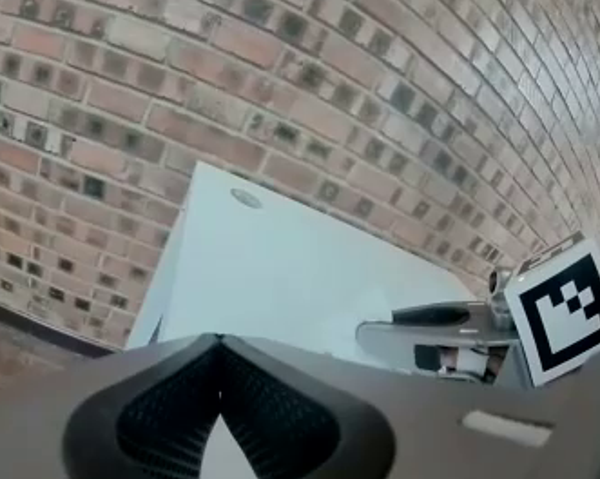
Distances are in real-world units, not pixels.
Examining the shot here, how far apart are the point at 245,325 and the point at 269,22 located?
1.489 ft

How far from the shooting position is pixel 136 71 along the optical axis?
345 mm

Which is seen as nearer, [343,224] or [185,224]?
[185,224]

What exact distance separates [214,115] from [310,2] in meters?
0.260

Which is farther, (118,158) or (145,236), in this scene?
(145,236)

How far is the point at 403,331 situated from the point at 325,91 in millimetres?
417

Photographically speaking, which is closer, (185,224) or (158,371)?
(158,371)

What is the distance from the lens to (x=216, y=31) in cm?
35.3

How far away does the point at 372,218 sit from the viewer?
654mm

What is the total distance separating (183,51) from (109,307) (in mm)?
640

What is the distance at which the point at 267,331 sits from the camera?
227mm

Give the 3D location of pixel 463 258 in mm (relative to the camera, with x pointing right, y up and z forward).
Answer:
(500, -66, 839)

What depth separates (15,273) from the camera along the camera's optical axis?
18.18 inches

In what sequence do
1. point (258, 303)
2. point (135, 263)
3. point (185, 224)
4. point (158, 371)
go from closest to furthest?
point (158, 371) → point (258, 303) → point (185, 224) → point (135, 263)

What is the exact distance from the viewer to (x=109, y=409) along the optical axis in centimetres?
4.8

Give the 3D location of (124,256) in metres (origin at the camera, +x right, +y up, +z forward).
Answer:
(-0.387, -0.049, 0.528)

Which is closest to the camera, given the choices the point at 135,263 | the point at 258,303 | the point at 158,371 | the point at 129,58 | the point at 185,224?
the point at 158,371

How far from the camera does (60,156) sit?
37.0 centimetres

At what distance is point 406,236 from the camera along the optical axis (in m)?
0.716

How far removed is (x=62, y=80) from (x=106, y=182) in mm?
213

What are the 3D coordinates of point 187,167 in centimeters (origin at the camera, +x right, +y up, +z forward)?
(-20.6, 13.3, 46.5)

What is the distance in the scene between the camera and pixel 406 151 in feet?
1.911

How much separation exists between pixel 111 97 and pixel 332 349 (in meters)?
0.500
